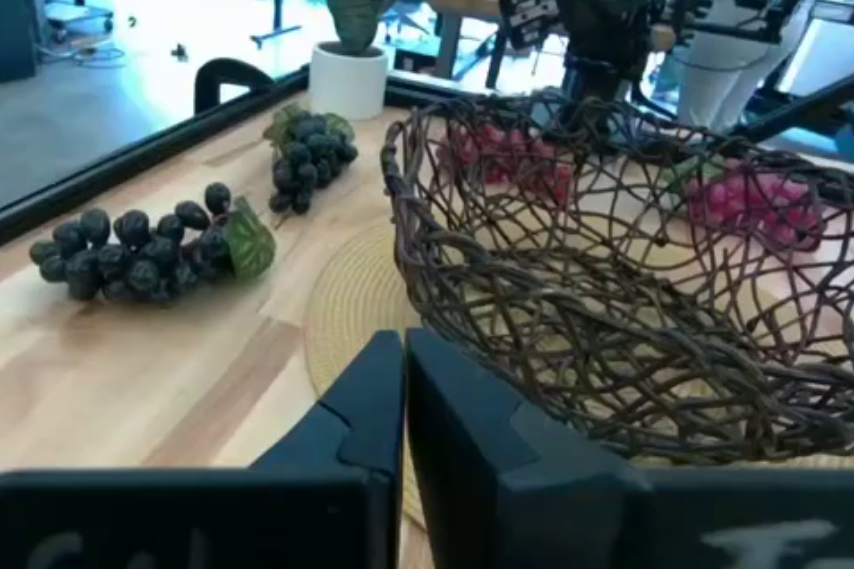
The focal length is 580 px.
### The basket at pixel <661, 267>: which way does the green leaf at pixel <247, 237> have to move to get there, right or left?
right

### Is it true that advancing the gripper 600 millimetres would make its fingertips undershoot the basket at pixel <661, 267>? Write 1 for yes and 0 for no.
0

